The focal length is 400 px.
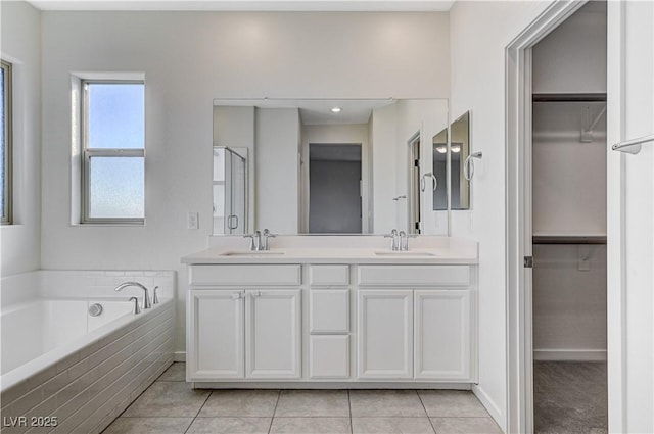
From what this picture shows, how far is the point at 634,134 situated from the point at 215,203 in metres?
2.45

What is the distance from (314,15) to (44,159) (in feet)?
7.26

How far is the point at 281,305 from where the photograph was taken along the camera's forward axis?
235cm

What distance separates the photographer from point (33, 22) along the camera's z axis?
2836mm

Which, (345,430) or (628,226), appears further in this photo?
(345,430)

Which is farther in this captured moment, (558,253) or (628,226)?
(558,253)

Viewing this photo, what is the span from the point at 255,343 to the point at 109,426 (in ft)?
2.68

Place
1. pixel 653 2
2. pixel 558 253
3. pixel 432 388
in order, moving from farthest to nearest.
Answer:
1. pixel 558 253
2. pixel 432 388
3. pixel 653 2

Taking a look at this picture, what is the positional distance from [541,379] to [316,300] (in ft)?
5.15

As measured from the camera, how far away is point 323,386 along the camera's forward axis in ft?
7.93

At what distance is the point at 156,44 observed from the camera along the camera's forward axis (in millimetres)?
2900

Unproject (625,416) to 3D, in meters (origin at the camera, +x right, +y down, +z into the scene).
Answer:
(0.90, 0.60, 1.20)

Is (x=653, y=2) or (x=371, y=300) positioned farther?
(x=371, y=300)

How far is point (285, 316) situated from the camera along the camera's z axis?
235cm

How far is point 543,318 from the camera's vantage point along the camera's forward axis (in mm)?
2904

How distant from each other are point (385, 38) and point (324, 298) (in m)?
1.91

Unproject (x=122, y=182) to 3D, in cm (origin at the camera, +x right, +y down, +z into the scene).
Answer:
(-154, -26, 302)

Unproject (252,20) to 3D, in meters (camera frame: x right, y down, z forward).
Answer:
(-0.53, -1.42, 2.89)

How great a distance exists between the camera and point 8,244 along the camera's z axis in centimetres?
267

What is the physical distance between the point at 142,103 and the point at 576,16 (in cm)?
312

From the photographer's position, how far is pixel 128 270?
9.57 ft

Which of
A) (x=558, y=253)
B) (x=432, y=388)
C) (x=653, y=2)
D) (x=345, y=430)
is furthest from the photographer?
(x=558, y=253)

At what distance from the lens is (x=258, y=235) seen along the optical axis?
288cm
